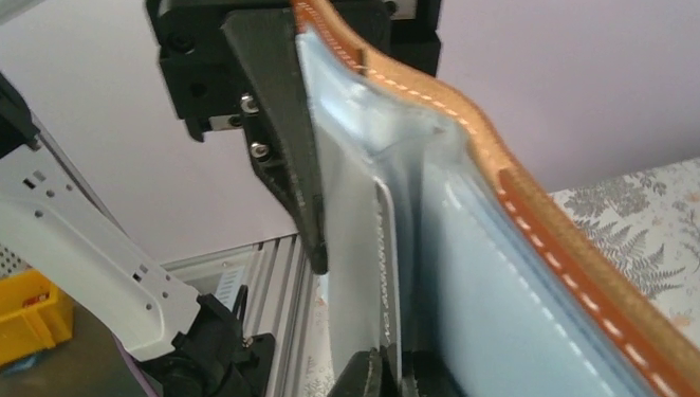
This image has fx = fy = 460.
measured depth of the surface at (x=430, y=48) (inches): 6.9
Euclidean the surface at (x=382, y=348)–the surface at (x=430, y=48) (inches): 5.0
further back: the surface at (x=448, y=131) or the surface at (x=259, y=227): surface at (x=259, y=227)
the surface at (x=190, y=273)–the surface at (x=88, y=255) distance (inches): 16.3
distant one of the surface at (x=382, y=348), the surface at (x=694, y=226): surface at (x=694, y=226)
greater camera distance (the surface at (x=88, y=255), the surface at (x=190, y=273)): surface at (x=190, y=273)
